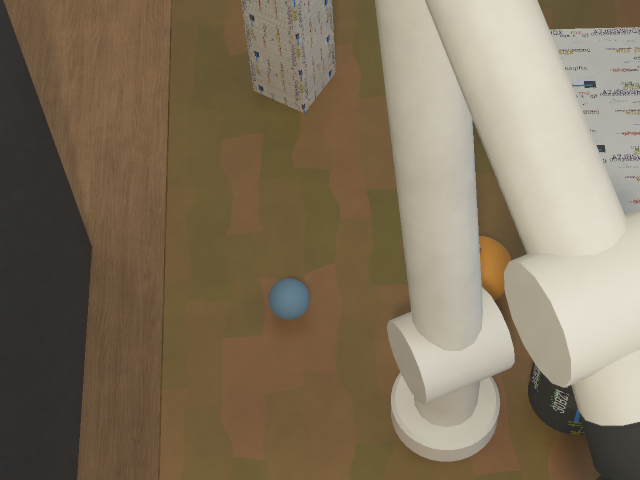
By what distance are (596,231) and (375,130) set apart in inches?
29.05

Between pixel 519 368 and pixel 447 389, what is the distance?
191 mm

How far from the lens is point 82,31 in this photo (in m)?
2.761

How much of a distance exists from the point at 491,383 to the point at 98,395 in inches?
47.13

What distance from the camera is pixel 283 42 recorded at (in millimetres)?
1379

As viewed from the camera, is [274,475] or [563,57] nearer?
[274,475]

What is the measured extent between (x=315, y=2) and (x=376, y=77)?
6.40 inches

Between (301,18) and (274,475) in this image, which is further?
(301,18)

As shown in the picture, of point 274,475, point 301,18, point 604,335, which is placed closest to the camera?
point 604,335

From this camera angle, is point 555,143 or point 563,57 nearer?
point 555,143

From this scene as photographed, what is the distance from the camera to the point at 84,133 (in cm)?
260.5

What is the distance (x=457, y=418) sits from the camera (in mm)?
1191

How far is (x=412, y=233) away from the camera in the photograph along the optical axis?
1.000 meters

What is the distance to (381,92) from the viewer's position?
147.8 cm

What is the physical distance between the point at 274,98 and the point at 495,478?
0.523 metres

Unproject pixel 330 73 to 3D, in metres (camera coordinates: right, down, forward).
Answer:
(0.012, -0.195, 1.483)

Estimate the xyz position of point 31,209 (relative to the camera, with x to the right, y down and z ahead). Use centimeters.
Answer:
(-45.1, -4.8, 197.9)

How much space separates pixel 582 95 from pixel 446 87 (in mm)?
617

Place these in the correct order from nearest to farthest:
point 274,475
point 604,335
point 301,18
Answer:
point 604,335
point 274,475
point 301,18

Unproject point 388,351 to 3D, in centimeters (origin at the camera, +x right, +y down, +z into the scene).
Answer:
(7.0, 11.4, 129.0)

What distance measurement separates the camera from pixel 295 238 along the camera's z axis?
53.97 inches

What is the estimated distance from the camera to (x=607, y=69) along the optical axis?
1481 mm

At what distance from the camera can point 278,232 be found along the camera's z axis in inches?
54.18
